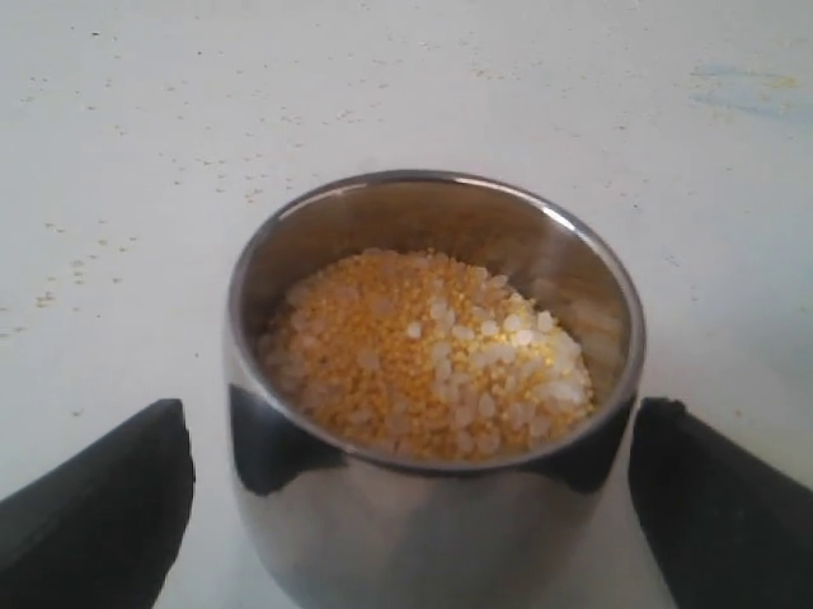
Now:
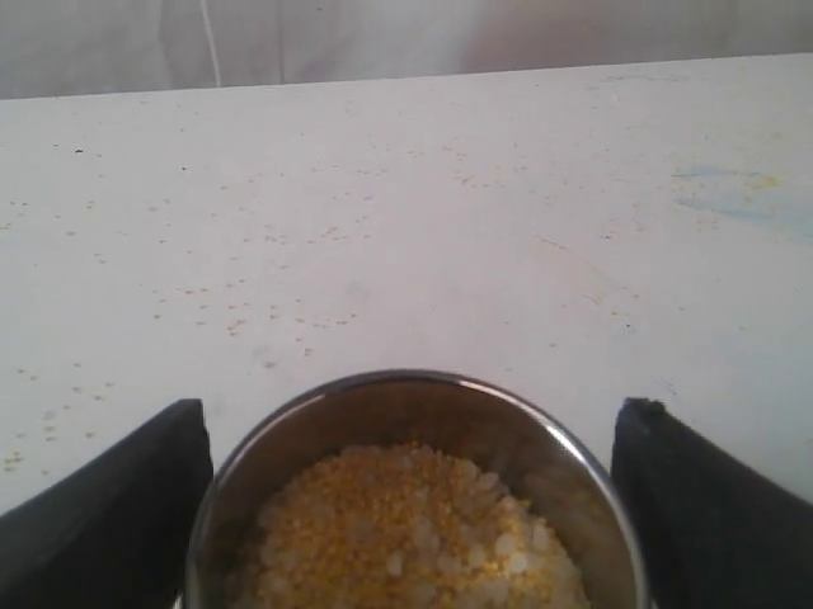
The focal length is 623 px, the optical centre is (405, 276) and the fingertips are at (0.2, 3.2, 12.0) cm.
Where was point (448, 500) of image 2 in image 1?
[462, 291]
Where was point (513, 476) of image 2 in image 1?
[522, 282]
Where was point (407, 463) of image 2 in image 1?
[423, 263]
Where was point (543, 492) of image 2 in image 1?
[549, 294]
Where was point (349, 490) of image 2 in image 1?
[371, 279]
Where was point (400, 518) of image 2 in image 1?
[418, 299]
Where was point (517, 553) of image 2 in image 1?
[523, 330]
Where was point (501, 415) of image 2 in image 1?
[507, 216]
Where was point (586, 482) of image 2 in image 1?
[589, 264]
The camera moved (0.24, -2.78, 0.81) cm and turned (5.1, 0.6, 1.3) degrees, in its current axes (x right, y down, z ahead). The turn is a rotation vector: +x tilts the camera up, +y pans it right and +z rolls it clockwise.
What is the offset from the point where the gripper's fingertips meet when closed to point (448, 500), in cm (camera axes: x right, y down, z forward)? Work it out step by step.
In image 1: (462, 291)
Lens distortion: small
Corrected for the turn = (462, 291) rotated by (-5.1, -0.6, -1.3) degrees = (457, 345)
Parallax in y = 345 − 500 = -155 px
Pixels from centre = 345 − 276 = 69 px
Depth = (focal length × move down − pixels from centre × move ahead) / parallax = (623 × (-2.78) − 69 × 0.81) / (-155) = (-1731.94 − 55.89) / (-155) = -1787.83 / (-155) = 11.5 cm
Right of the camera = (x − centre x) × depth / focal length = (448 − 405) × 11.5 / 623 = 0.8 cm
Down from the camera = (y − centre y) × depth / focal length = (500 − 276) × 11.5 / 623 = 4.1 cm
Offset = (right, down, depth) − fingertips = (0.8, 4.1, 11.5) − (0.2, 3.2, 12.0) = (0.6, 0.9, -0.5) cm
Is that point where the fingertips would close? yes
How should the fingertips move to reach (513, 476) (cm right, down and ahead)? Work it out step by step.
In image 1: (522, 282)
Lens distortion: small
Corrected for the turn = (522, 282) rotated by (-5.1, -0.6, -1.3) degrees = (517, 335)
Parallax in y = 335 − 476 = -141 px
Pixels from centre = 335 − 276 = 59 px
Depth = (focal length × move down − pixels from centre × move ahead) / parallax = (623 × (-2.78) − 59 × 0.81) / (-141) = (-1731.94 − 47.79) / (-141) = -1779.73 / (-141) = 12.6 cm
Right of the camera = (x − centre x) × depth / focal length = (513 − 405) × 12.6 / 623 = 2.2 cm
Down from the camera = (y − centre y) × depth / focal length = (476 − 276) × 12.6 / 623 = 4.0 cm
Offset = (right, down, depth) − fingertips = (2.2, 4.0, 12.6) − (0.2, 3.2, 12.0) = (2.0, 0.8, 0.6) cm
Is that point where the fingertips would close? maybe
